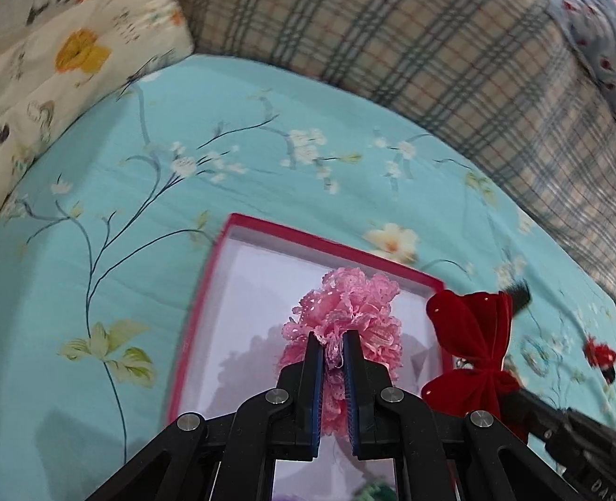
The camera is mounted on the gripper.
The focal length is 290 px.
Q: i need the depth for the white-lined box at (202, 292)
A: 20.1 centimeters
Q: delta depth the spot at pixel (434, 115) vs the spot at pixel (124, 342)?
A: 20.9 centimeters
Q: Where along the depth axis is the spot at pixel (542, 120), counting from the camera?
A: 33.1 centimeters
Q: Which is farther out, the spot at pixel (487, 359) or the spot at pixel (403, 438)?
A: The spot at pixel (487, 359)
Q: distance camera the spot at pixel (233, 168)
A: 28.0 centimeters
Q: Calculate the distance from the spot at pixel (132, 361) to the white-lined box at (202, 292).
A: 7.4 centimeters
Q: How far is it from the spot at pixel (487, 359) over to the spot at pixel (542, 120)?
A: 43.0 centimeters
